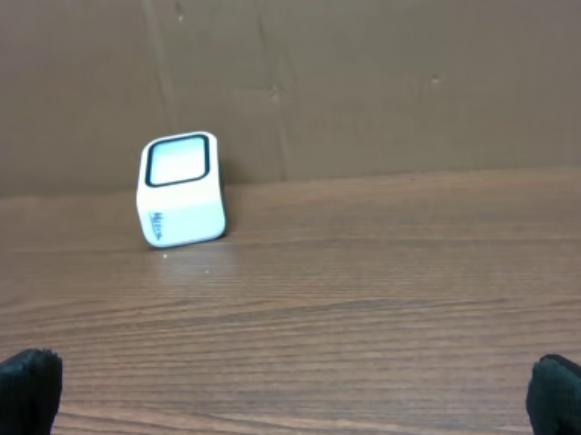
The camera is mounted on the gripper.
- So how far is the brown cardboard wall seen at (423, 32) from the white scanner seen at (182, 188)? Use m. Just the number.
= 0.330
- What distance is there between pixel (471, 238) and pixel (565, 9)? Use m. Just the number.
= 0.279
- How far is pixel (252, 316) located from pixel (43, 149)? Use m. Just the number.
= 0.511
